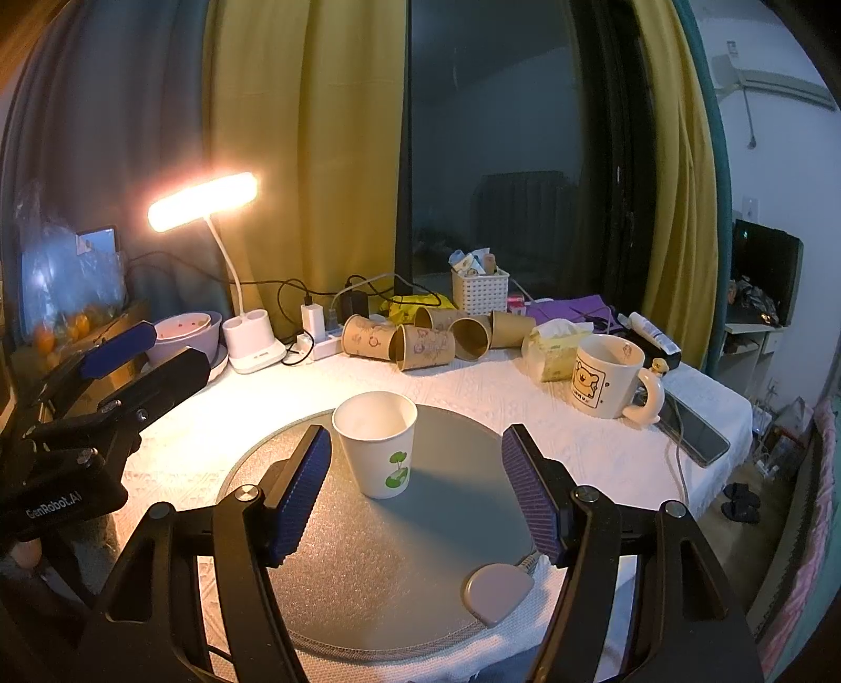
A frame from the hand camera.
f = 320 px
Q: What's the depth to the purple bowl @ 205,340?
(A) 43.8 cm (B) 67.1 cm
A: A
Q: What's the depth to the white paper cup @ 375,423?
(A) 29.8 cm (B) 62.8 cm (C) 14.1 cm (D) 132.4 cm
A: A
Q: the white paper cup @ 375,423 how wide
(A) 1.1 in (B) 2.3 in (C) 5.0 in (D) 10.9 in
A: B
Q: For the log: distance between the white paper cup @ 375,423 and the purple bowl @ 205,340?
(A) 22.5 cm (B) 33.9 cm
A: B
